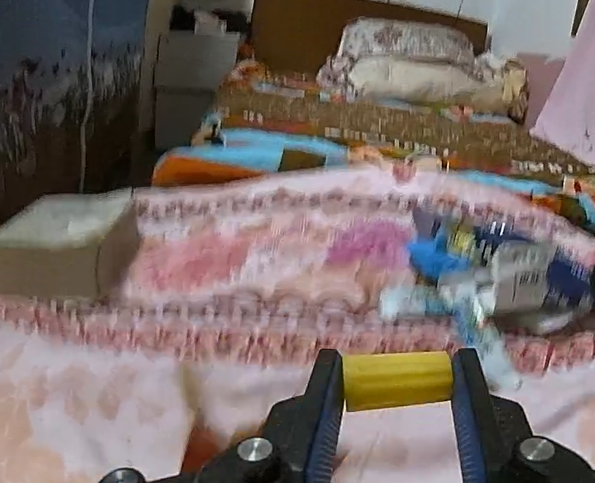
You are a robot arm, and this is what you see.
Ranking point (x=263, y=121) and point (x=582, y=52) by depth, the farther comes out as point (x=582, y=52).
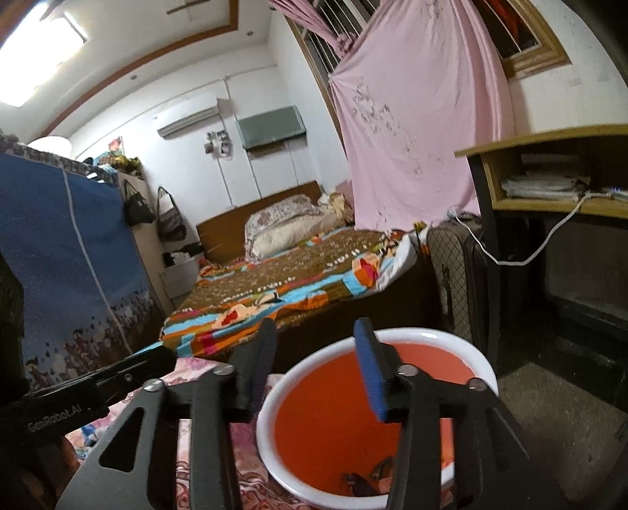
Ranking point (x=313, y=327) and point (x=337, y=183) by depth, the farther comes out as point (x=337, y=183).
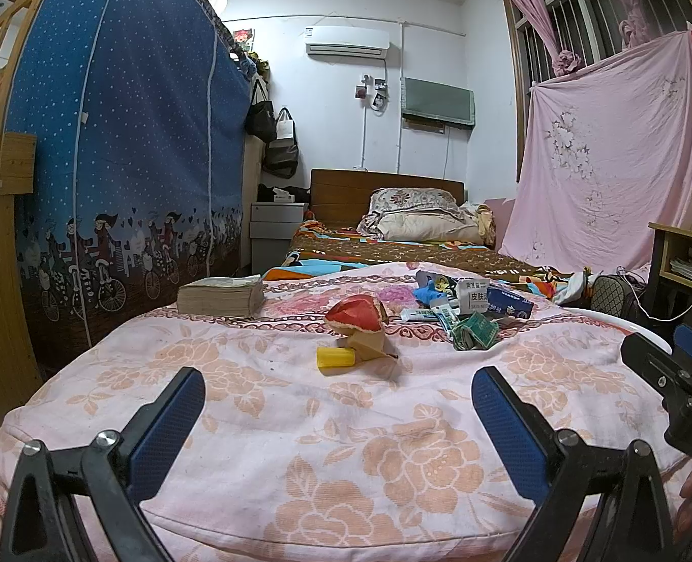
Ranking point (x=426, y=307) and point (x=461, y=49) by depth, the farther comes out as point (x=461, y=49).
